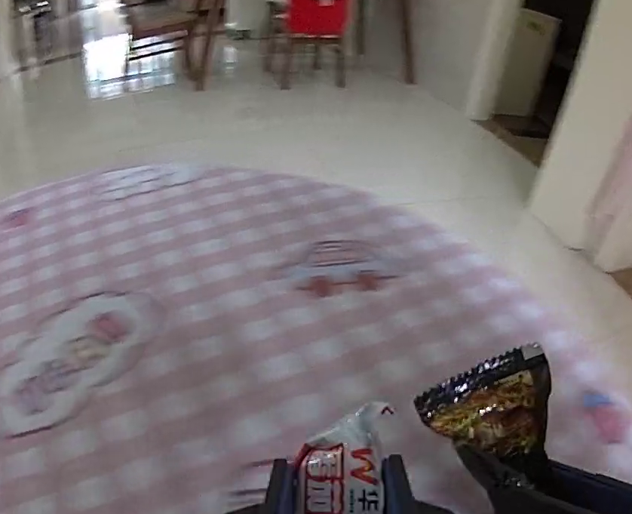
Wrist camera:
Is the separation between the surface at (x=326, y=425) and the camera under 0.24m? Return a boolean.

true

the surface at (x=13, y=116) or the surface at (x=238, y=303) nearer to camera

the surface at (x=238, y=303)

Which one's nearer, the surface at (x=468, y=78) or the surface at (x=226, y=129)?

the surface at (x=226, y=129)

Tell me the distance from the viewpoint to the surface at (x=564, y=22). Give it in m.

2.3m

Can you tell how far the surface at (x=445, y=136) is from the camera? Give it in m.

2.3m

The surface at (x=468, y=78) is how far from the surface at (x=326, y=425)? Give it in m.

2.7m

